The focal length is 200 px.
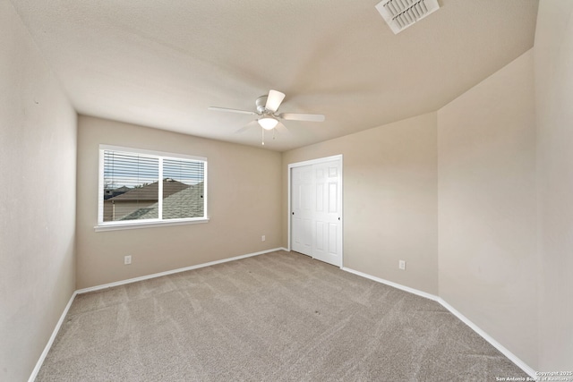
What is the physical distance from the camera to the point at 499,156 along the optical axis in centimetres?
180

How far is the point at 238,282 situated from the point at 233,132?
2388 mm

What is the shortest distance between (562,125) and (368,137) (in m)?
2.34

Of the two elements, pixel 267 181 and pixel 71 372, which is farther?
pixel 267 181

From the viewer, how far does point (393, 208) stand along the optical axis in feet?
9.86

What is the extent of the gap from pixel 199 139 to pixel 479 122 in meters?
3.87

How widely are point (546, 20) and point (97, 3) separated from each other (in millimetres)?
2488

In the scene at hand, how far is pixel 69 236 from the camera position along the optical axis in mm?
2367

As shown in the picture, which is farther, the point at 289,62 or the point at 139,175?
the point at 139,175

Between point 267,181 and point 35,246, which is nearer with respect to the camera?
point 35,246

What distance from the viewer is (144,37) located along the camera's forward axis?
1367mm

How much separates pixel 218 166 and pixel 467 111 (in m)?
3.69

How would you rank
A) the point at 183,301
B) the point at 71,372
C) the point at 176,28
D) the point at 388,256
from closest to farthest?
the point at 176,28 < the point at 71,372 < the point at 183,301 < the point at 388,256

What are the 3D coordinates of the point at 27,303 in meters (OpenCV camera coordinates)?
(-1.76, 0.77, 1.39)

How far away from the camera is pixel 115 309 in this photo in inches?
91.7

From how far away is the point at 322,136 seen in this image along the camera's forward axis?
3664 millimetres

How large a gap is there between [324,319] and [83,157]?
365cm

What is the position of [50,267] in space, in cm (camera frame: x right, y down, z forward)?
(-209, 68, 181)

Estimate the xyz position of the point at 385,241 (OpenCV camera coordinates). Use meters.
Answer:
(1.50, 0.77, 3.09)

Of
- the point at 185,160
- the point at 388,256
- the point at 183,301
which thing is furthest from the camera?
the point at 185,160

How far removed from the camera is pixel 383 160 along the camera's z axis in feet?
10.3

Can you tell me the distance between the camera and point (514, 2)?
1.15 metres

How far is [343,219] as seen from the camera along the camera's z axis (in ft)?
12.0
